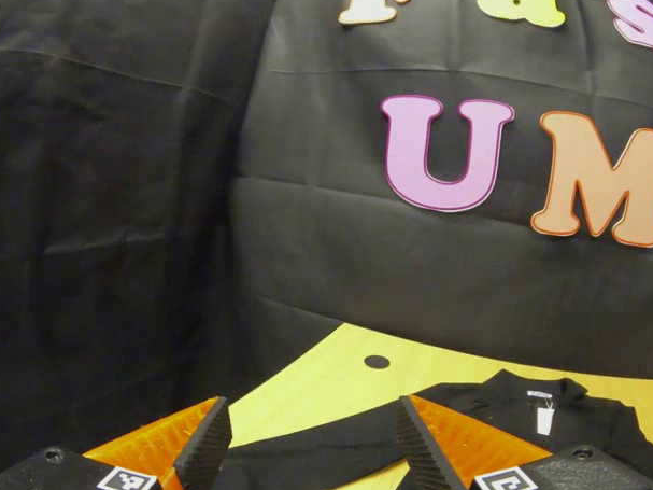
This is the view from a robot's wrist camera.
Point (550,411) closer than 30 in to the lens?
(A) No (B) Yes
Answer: (B) Yes
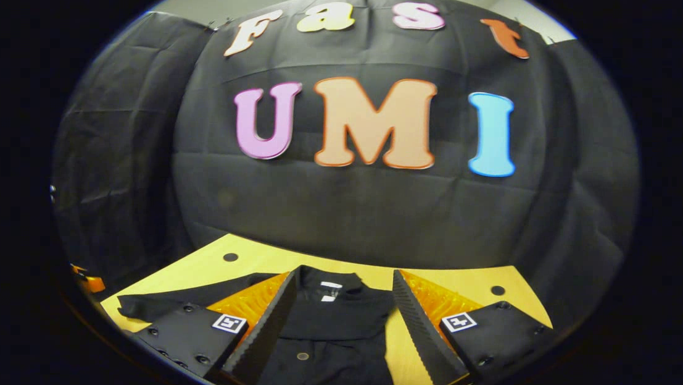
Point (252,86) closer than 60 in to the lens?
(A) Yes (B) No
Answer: (A) Yes
